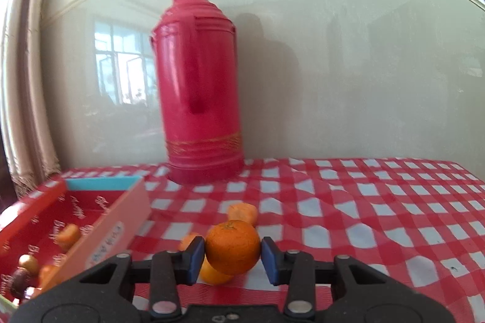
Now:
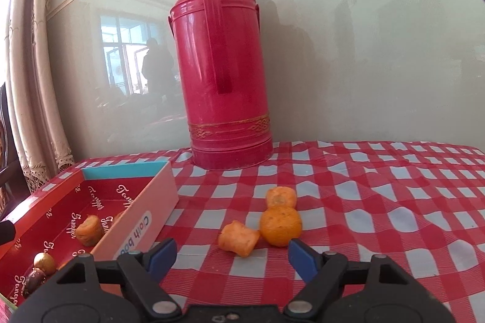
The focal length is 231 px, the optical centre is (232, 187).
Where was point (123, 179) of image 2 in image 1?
[102, 191]
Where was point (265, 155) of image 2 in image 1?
[235, 172]
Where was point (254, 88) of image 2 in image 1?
[227, 108]
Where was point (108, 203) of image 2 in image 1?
[89, 212]
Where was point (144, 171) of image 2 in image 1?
[121, 185]
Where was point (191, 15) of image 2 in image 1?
[170, 38]
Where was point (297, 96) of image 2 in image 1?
[272, 115]
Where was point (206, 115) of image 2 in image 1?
[180, 133]
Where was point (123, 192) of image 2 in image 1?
[102, 204]
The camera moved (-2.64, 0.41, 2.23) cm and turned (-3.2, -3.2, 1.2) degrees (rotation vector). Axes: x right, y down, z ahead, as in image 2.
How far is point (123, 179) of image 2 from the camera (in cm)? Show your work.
Match in image 1: (102, 191)
Lens distortion: too large to triangulate
Depth ≈ 30.2 cm
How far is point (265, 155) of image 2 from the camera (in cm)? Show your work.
Match in image 1: (235, 172)
Lens distortion: small
Without the rotation = (235, 172) rotated by (3.2, 3.2, -1.2) degrees = (248, 159)
Parallax in x = 248 - 265 = -17 px
Pixels from centre = 248 - 232 = 16 px
Depth = (focal length × move right - pixels from centre × move ahead) / parallax = (231 × (-2.64) - 16 × 2.23) / (-17) = (-609.84 - 35.68) / (-17) = -645.52 / (-17) = 38.0 cm
